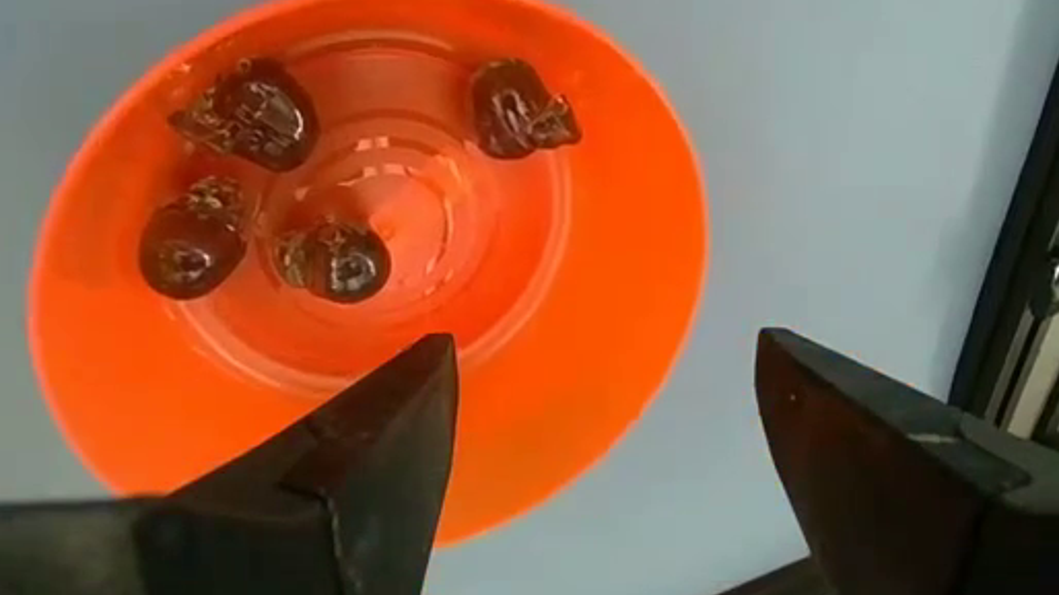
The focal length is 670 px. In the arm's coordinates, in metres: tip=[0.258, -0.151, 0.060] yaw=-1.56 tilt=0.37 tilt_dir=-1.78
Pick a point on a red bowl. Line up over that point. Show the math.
Red bowl: pixel (425, 256)
Spot straight below the gripper: (492, 228)
Gap right in the picture ≈ -0.017 m
Gap up in the picture ≈ -0.006 m
Picture right, in the arm's axes = (cos(yaw), sin(yaw)) = (cos(-1.56), sin(-1.56)) = (0.011, -1.000)
Picture up, in the arm's axes = (-sin(yaw), cos(yaw)) = (1.000, 0.011)
Move = gap right × picture right + gap up × picture up = -0.017 × (0.011, -1.000) + (-0.006) × (1.000, 0.011) = (-0.006, 0.017) m
Goal = tip + move = (0.258, -0.151) + (-0.006, 0.017) = (0.252, -0.134) m
Length of the move = √((-0.006)² + 0.017²) = 0.018 m
Lined up already (within 0.02 m)? 0.018 < 0.02, so yes
